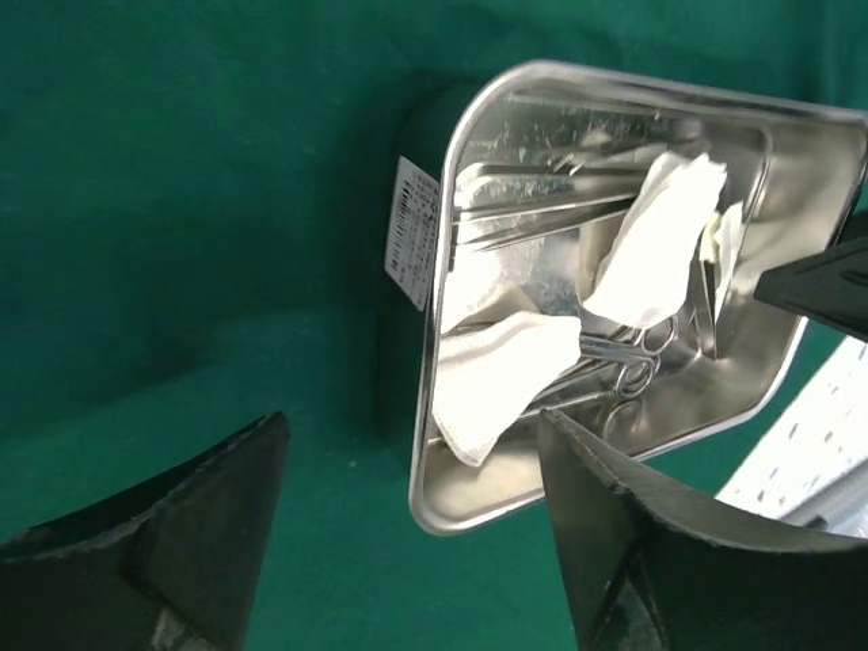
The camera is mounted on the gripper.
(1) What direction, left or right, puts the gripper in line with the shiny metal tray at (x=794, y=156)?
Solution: Right.
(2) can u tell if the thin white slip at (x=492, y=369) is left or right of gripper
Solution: Right.
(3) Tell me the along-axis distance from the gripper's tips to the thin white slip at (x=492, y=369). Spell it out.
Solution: Five centimetres.
